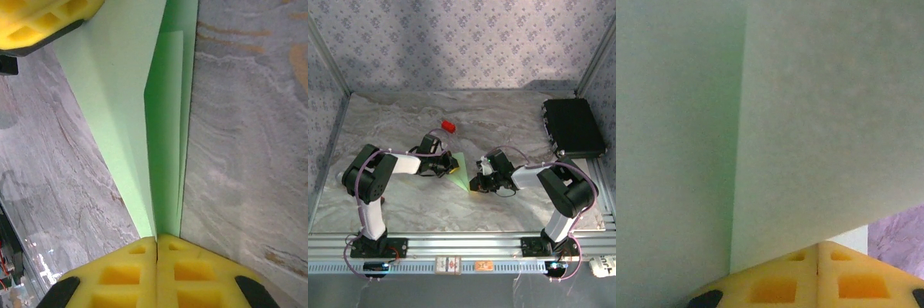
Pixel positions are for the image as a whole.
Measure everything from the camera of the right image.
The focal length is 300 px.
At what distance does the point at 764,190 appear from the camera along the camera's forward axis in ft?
0.216

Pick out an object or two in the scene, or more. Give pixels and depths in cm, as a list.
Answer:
- paper (791, 105): 5.8 cm

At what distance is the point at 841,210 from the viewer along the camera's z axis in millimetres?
77

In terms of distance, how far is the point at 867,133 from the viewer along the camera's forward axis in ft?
0.222

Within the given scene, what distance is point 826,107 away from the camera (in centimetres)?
6.1

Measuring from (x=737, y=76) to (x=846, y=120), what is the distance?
24 millimetres

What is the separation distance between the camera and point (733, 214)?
67mm

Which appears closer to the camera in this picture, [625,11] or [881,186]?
[625,11]

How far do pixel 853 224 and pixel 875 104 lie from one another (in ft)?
0.115

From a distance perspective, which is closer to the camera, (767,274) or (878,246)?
(767,274)

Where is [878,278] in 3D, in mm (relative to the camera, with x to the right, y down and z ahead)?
(25, 28, 67)

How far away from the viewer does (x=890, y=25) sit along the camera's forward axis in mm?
57

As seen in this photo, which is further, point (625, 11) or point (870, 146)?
point (870, 146)

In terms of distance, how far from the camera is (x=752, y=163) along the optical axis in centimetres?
6.2

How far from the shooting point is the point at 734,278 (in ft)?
0.232

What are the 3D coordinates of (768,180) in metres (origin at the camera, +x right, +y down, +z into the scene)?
(0.000, 0.006, 0.065)

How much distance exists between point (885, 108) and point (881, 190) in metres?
0.025
